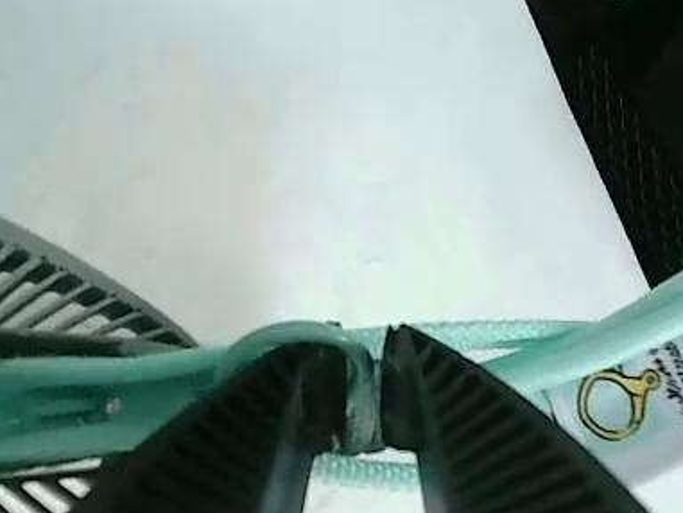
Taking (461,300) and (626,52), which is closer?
(461,300)

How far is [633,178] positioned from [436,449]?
611 mm

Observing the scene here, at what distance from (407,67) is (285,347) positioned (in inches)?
12.58

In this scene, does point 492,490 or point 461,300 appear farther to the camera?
point 461,300

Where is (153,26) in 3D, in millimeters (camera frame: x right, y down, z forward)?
(-83, -102, 363)

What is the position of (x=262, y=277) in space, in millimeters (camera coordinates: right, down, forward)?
(-35, 9, 363)

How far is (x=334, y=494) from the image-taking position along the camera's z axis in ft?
1.18

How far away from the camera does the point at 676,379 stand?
0.518ft

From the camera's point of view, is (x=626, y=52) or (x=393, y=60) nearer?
(x=393, y=60)

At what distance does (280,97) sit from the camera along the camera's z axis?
1.268ft

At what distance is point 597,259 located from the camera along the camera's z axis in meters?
0.46

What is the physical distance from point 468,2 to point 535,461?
0.40m

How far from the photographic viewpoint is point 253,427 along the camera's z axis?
0.358 ft

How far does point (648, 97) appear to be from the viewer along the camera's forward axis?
0.67 m

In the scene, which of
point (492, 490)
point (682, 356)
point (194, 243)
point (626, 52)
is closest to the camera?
point (492, 490)

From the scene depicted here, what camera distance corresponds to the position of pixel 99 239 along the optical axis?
0.33 m

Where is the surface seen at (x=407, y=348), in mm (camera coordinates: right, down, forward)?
(11, 15, 134)

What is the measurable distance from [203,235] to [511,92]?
0.21 m

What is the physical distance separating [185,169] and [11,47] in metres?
0.08

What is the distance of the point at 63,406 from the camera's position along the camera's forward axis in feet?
0.60

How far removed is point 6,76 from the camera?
329 mm

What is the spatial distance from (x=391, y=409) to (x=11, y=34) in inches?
10.74

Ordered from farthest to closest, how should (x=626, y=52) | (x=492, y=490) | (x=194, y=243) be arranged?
(x=626, y=52)
(x=194, y=243)
(x=492, y=490)
